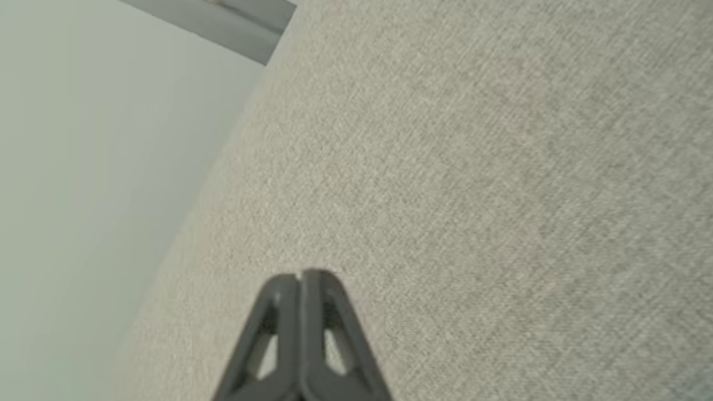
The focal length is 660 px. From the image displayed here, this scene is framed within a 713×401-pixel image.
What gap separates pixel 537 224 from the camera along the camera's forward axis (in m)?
0.173

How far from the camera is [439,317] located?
0.191 m

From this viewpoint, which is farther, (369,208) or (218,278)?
(218,278)

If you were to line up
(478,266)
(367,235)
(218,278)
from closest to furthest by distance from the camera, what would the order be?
(478,266) < (367,235) < (218,278)

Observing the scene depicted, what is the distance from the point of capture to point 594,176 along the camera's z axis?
0.540 ft

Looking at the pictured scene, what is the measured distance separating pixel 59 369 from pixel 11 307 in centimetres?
12.6

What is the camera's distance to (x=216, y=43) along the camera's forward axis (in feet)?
2.301

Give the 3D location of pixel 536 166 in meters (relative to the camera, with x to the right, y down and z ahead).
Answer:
(0.047, -0.008, 0.180)

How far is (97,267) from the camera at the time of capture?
80.3 cm

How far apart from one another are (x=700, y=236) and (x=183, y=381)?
274mm

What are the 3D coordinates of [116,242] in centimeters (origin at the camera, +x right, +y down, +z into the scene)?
(-29.6, 5.2, 79.3)

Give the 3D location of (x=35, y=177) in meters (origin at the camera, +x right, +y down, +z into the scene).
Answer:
(-0.363, -0.027, 0.718)

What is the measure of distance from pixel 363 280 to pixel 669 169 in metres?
0.105

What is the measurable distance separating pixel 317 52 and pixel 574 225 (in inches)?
7.62

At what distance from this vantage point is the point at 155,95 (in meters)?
0.711

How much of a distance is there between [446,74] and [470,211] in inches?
2.16

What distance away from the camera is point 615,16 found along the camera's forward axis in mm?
175

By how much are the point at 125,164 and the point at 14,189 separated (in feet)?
0.426

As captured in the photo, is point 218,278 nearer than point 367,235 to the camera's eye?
No

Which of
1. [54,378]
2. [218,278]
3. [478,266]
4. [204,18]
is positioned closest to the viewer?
[478,266]

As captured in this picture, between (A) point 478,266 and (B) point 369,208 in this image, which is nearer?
(A) point 478,266

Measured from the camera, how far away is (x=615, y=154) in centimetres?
16.2

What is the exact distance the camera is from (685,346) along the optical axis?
136mm
